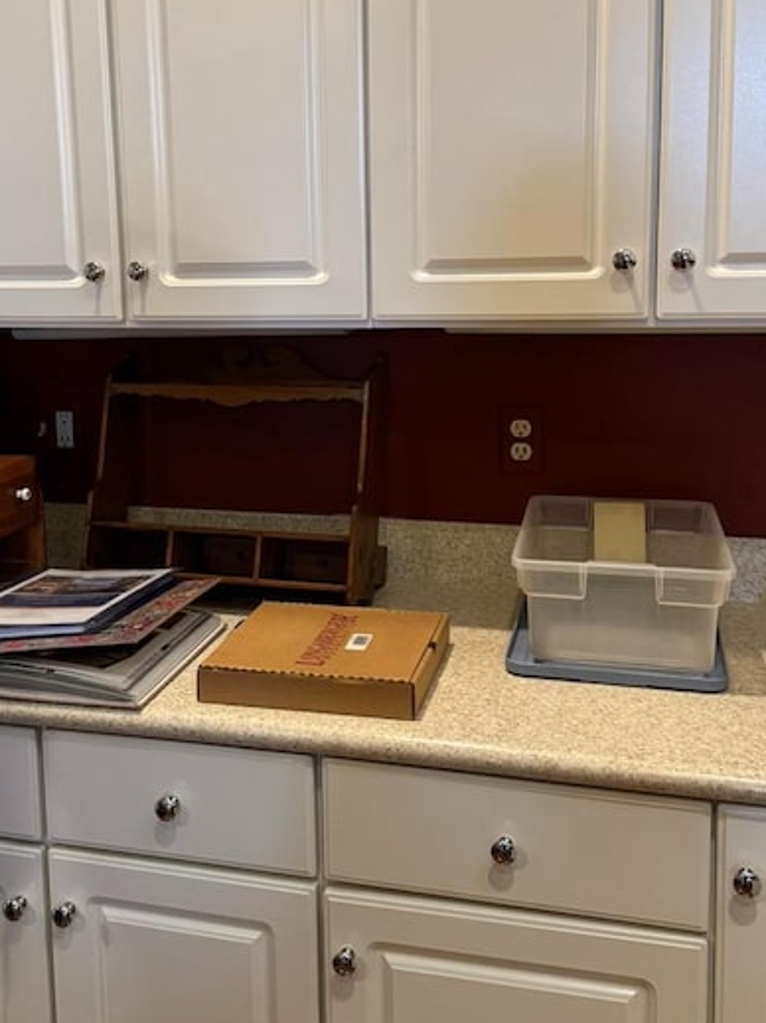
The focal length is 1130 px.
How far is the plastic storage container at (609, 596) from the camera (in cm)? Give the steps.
Edge pixels: (515, 577), (734, 577)
True size ≈ 31.3 cm
Size in pixels = 734 - 515 = 219 px
Distance from the camera = focal length * true size / size in pixels = 1130 * 31.3 / 219 = 161.5 cm
